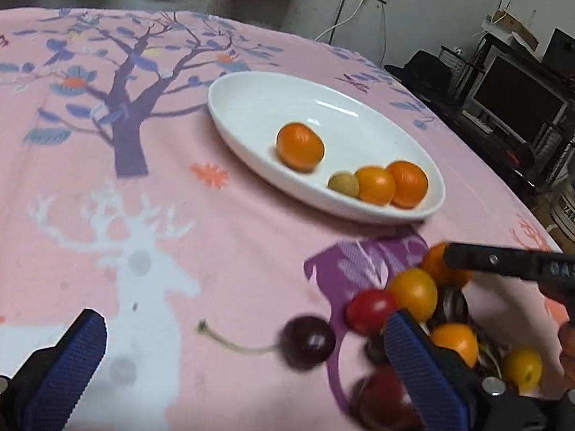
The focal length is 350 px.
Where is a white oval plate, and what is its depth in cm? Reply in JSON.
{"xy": [250, 107], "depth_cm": 36.6}
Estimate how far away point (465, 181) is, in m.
0.413
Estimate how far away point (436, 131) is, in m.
0.512
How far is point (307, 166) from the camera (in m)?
0.290
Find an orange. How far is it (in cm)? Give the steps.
Position in the image: (301, 147)
Endpoints: (281, 129), (317, 165)
Size in pixels = √((317 − 281)² + (165 − 129)²) = 51 px
Real size ≈ 4.3 cm
Distance = focal length × real size ÷ size in pixels = 350 × 4.3 ÷ 51 = 29.5 cm
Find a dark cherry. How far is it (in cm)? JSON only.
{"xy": [307, 339], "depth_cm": 16.5}
